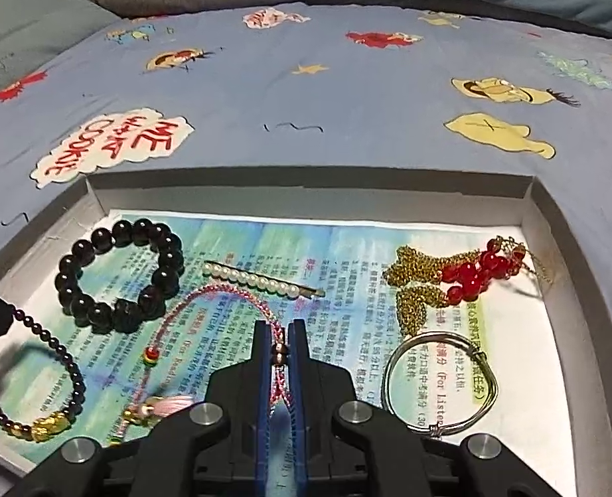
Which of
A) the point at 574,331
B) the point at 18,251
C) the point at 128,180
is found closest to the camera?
the point at 574,331

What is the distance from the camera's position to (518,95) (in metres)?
0.400

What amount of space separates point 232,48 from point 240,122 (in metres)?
0.321

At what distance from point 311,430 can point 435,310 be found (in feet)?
0.398

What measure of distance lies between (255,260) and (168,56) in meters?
0.547

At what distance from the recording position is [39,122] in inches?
16.73

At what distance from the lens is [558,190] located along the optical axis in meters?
0.251

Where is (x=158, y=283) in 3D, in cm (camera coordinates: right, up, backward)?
(-7.5, -1.8, -19.9)

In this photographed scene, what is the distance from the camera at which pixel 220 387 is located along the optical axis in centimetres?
8.8

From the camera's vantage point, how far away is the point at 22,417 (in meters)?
0.142

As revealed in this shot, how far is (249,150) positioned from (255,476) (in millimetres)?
285

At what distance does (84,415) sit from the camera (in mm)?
146

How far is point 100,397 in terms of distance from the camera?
15.4 cm

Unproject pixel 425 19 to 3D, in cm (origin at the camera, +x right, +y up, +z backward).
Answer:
(26.7, 49.0, -75.8)

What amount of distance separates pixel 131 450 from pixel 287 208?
0.185 metres

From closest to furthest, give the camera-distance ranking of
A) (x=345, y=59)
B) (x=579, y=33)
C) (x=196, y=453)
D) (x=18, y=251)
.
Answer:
(x=196, y=453), (x=18, y=251), (x=345, y=59), (x=579, y=33)

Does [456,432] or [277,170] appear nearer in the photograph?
[456,432]

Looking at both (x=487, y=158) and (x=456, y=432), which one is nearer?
(x=456, y=432)

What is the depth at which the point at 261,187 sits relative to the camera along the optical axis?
0.236m

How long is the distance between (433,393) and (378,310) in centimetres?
5.0

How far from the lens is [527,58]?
53.0cm

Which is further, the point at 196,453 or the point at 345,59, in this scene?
the point at 345,59

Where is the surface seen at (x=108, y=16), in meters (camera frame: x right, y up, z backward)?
(-0.558, 0.668, -0.937)
